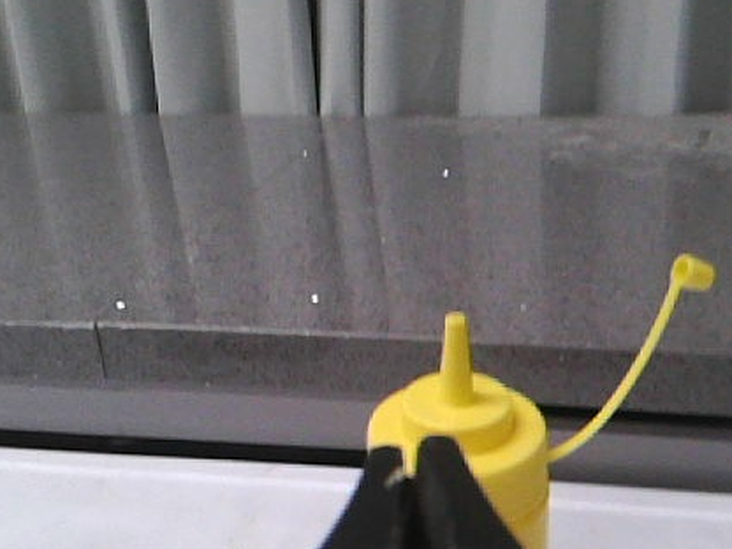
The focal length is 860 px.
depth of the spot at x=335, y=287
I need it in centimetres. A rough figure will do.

Approximately 59 cm.

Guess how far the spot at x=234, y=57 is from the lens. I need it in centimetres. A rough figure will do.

Depth: 114 cm.

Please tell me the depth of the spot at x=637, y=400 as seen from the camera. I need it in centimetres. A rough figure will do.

About 49 cm from the camera.

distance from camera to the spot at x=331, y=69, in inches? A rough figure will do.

It's about 43 in away.

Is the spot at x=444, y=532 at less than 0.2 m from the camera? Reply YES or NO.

YES.

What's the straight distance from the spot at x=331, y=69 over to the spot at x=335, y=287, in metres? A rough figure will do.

About 0.57 m, straight-line.

